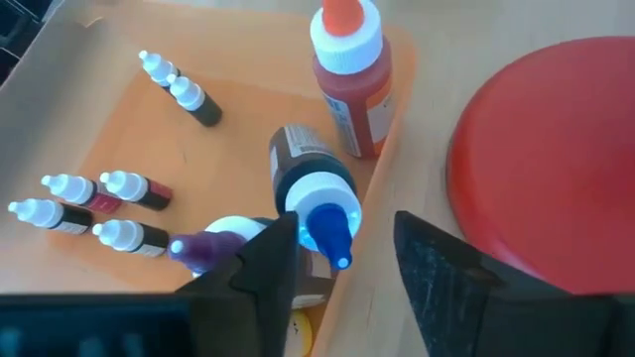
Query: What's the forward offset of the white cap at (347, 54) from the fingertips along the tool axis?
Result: Approx. 1.4 inches.
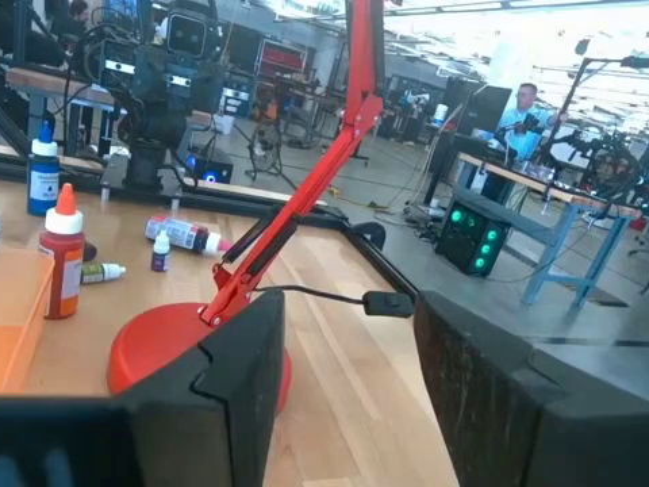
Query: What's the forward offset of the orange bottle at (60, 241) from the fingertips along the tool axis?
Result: Approx. 9.5 inches.
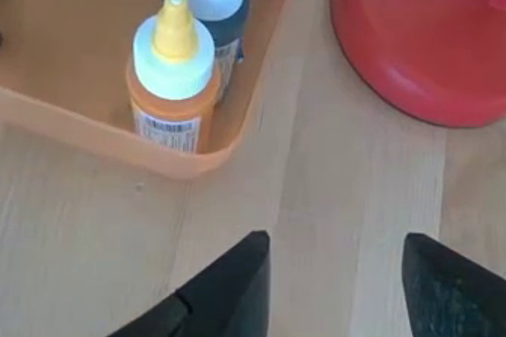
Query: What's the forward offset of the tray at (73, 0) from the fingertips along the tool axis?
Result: Approx. 7.2 inches.
